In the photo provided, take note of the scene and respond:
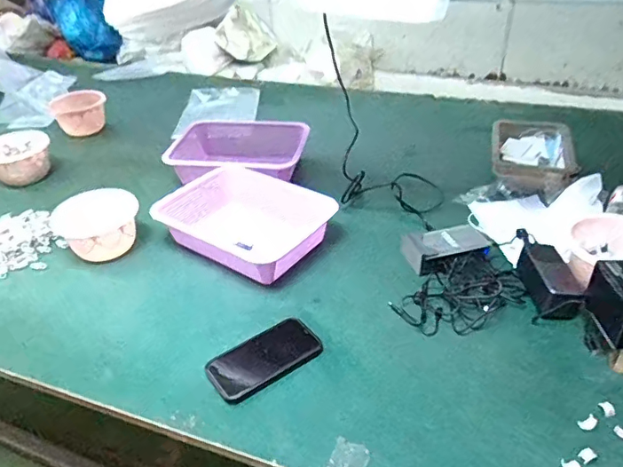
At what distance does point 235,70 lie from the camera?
2258 mm

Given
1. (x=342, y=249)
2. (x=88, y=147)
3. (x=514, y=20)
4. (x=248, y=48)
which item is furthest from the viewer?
(x=248, y=48)

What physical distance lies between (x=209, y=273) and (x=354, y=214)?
1.001ft

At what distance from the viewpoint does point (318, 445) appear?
610 millimetres

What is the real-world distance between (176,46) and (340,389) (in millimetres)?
2028

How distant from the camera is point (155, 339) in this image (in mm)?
755

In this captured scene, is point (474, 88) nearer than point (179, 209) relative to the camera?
No

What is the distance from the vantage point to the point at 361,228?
95.7 centimetres

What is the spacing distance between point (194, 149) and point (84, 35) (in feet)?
4.756

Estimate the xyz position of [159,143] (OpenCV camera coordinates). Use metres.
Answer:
(-0.372, -0.220, 1.241)

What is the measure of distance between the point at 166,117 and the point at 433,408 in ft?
3.405

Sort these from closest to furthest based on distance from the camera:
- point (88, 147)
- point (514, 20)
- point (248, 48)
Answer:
point (88, 147) < point (514, 20) < point (248, 48)

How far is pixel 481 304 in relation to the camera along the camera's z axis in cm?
76.5

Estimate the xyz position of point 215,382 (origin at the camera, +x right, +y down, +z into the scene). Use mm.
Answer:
(-131, 202, 691)

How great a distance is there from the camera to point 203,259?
913mm

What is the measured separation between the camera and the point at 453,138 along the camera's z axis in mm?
1163

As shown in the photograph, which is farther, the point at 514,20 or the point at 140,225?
the point at 514,20

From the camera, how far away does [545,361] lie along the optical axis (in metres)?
0.692

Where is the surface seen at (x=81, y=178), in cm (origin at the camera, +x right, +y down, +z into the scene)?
(-52.6, -12.5, 115.7)

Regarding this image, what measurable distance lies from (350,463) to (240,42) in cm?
193.4

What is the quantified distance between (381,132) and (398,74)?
113.3 centimetres

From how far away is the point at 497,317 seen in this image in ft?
2.491

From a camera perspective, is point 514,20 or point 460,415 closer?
point 460,415
